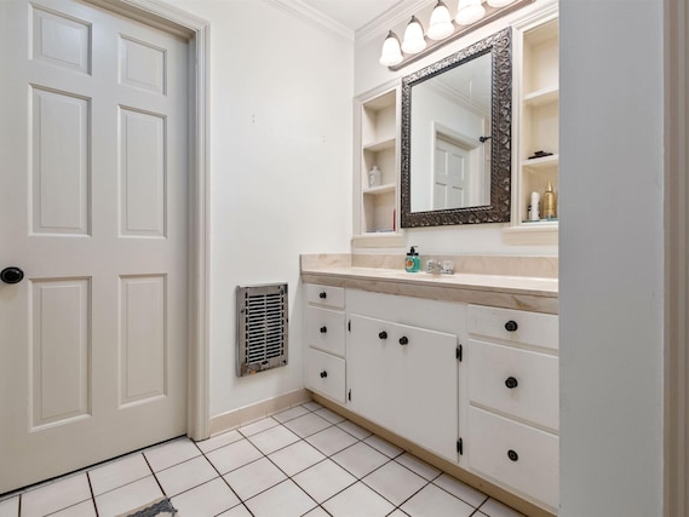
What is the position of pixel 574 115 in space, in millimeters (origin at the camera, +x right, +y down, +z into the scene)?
(433, -268, 610)

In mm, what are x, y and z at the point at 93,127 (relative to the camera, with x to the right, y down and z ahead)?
(-1132, -593, 1553)

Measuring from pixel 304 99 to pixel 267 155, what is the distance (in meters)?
0.50

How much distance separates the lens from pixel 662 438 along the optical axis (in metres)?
0.52

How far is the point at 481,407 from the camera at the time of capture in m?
1.28

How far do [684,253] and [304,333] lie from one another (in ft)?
6.37

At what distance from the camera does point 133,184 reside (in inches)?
65.6

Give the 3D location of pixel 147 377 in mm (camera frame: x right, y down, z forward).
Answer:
(-991, 598, 1717)

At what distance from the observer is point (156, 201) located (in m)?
1.73

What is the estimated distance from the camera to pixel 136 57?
1664mm

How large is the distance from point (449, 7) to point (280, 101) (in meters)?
1.13

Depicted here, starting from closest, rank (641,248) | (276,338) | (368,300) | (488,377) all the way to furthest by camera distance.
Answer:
(641,248) → (488,377) → (368,300) → (276,338)

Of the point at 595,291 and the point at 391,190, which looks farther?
the point at 391,190

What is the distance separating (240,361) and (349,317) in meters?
0.67

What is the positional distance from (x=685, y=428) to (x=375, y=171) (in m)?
2.15

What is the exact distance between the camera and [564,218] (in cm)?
63

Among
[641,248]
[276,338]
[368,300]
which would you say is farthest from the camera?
[276,338]

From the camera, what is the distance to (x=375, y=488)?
140 cm

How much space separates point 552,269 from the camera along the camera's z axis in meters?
1.51

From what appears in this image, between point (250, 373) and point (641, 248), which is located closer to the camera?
point (641, 248)

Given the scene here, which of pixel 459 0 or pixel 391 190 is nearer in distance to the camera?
pixel 459 0

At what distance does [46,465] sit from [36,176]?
1.23 meters

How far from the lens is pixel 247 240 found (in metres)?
1.96
